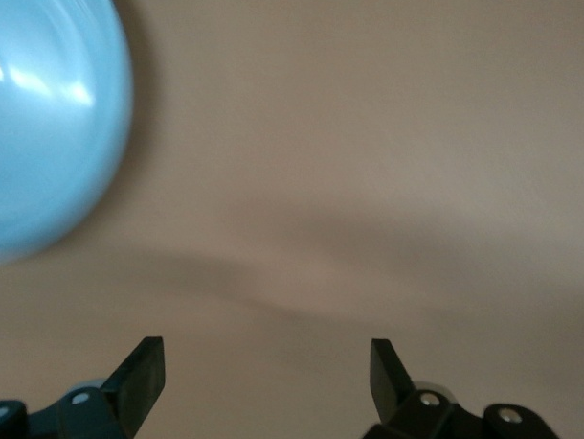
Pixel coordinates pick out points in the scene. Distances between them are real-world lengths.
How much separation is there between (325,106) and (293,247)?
90 millimetres

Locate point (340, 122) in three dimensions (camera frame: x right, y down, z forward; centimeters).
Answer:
(3.0, -6.0, 22.9)

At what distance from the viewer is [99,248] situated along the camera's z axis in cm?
22.8

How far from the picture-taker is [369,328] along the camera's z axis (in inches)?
9.92

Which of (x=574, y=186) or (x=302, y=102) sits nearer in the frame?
(x=302, y=102)

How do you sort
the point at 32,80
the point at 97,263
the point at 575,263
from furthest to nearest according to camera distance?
the point at 575,263
the point at 97,263
the point at 32,80

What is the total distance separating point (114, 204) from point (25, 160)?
0.171ft

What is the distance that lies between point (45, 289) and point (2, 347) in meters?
0.05

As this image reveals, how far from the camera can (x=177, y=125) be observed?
0.22m

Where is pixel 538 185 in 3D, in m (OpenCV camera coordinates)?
(0.164, -0.023, 0.246)

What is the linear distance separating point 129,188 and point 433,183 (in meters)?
0.19

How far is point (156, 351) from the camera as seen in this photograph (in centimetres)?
14.3

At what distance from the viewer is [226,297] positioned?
0.24 m

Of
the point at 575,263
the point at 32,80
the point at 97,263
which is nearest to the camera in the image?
the point at 32,80

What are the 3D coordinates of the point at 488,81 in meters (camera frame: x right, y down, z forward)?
(0.124, -0.086, 0.232)

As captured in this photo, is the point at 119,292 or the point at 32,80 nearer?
the point at 32,80

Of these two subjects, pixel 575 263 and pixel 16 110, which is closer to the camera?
pixel 16 110

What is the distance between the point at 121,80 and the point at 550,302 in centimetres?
31.0

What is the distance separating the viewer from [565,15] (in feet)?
0.76

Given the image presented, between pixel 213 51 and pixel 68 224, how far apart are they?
13.5 centimetres

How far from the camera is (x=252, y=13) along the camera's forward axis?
0.21m

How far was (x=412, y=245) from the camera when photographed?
24.5cm

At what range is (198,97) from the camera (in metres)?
0.22
